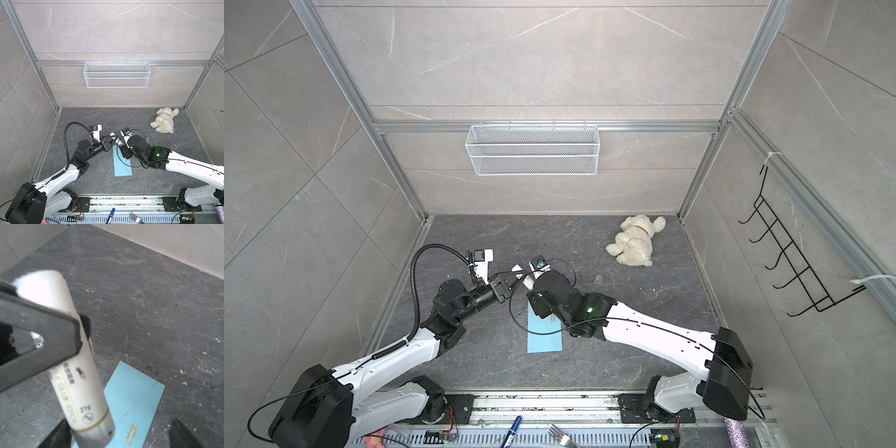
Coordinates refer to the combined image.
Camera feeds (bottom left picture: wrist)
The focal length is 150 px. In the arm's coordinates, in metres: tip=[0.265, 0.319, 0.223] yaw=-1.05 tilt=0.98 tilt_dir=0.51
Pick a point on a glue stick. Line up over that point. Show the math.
Glue stick: pixel (77, 382)
Spot straight below the gripper: (119, 424)
Offset right in the picture ~ -0.023 m
Offset up in the picture ~ 0.017 m
Picture right, in the arm's axes = (cos(yaw), sin(yaw)) = (cos(-1.05), sin(-1.05)) = (0.498, -0.867)
Picture up, in the arm's axes = (-sin(yaw), cos(yaw)) = (0.867, 0.498)
Move = offset right * picture right + offset up * picture up = -0.023 * (0.498, -0.867) + 0.017 * (0.867, 0.498) = (0.003, 0.028) m
New position = tip + move = (0.265, 0.319) + (0.003, 0.028) = (0.268, 0.347) m
Length of the move = sqrt(0.003**2 + 0.028**2) = 0.028 m
Lined up before the move (within 0.02 m)? 0.028 >= 0.02, so no
